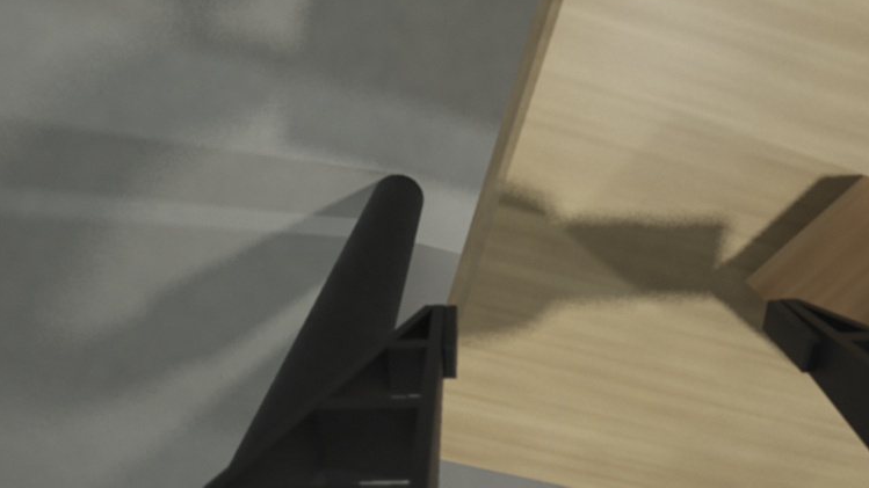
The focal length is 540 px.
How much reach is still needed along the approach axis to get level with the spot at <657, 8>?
Around 3.4 centimetres to go.
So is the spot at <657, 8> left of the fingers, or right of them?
I'd say right.
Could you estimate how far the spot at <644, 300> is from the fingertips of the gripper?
The gap is 4.1 centimetres.
